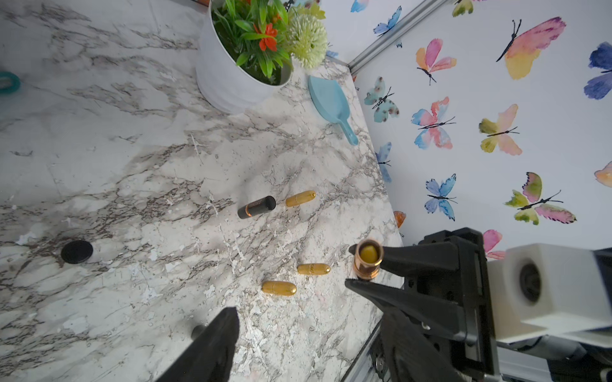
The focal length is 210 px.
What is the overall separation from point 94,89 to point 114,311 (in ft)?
0.789

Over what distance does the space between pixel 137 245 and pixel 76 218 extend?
0.059m

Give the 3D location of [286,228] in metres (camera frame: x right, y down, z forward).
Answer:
(-0.042, 0.061, 0.409)

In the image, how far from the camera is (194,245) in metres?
0.293

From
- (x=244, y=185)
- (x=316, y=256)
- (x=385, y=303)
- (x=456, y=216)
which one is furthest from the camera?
(x=456, y=216)

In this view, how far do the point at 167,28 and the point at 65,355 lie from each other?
404 mm

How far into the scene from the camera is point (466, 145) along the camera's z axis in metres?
0.631

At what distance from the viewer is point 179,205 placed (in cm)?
29.1

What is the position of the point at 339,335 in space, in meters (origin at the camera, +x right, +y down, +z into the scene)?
(0.064, 0.273, 0.445)

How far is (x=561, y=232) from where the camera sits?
53.9 centimetres

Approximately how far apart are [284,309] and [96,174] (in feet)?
1.028

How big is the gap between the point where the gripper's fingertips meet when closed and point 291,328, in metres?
0.324

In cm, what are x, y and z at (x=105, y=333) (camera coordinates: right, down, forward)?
(-20.9, 13.3, 21.9)

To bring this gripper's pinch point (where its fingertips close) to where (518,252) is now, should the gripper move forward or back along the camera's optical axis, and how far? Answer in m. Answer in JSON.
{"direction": "forward", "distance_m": 0.018}

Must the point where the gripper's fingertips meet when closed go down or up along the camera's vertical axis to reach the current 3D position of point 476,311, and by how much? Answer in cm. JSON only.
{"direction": "down", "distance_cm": 2.5}

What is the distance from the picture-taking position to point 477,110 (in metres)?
0.600

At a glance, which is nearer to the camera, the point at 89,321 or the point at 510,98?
the point at 89,321

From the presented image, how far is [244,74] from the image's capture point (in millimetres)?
272

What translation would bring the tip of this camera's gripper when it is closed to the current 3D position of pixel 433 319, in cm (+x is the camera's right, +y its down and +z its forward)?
(8.5, 3.0, 5.3)

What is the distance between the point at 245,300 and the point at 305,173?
26.3 centimetres

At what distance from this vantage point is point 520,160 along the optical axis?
563 millimetres

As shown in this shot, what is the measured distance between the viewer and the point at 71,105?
239mm

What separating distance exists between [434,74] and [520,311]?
71.8 cm

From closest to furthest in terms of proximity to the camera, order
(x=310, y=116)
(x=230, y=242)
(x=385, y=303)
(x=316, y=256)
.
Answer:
(x=385, y=303) < (x=230, y=242) < (x=316, y=256) < (x=310, y=116)

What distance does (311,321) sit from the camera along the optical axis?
0.403 metres

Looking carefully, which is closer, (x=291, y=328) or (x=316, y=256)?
(x=291, y=328)

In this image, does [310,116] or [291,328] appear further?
[310,116]
